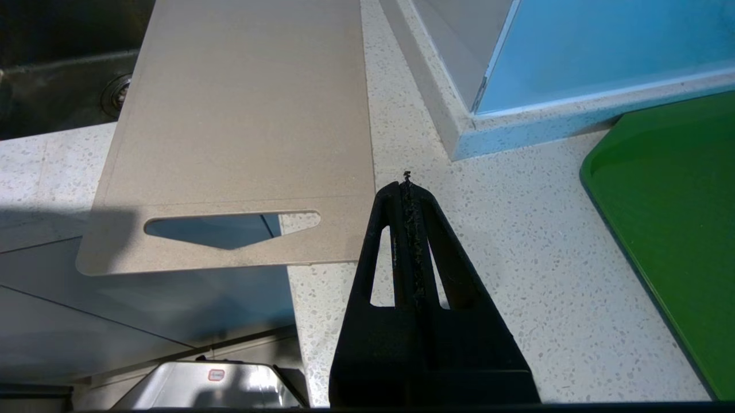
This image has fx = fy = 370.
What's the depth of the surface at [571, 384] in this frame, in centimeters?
27.0 cm.
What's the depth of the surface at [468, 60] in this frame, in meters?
0.307 m.
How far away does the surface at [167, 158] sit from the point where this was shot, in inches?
14.0 in.
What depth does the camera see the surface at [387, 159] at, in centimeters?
36.0 cm.
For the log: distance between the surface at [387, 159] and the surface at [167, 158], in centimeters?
21.2 cm.
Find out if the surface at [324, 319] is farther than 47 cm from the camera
No.
